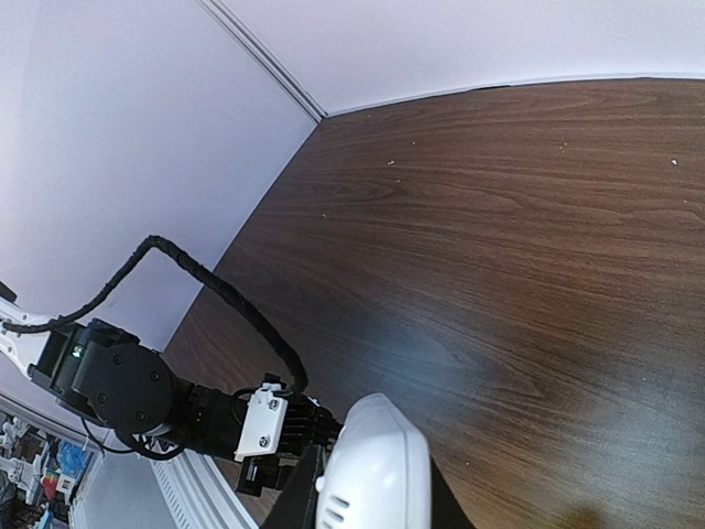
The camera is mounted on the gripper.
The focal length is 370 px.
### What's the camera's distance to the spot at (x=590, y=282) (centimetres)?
It's 28.9 cm away.

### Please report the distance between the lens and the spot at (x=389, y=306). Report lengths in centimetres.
Close to 42.1 cm.

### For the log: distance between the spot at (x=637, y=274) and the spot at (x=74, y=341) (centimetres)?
It comes to 48.2 cm.

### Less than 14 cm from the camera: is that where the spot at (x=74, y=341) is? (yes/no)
no

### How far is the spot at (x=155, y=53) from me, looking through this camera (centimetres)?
65.6 cm or so.

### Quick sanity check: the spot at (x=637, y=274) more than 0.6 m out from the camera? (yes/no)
no

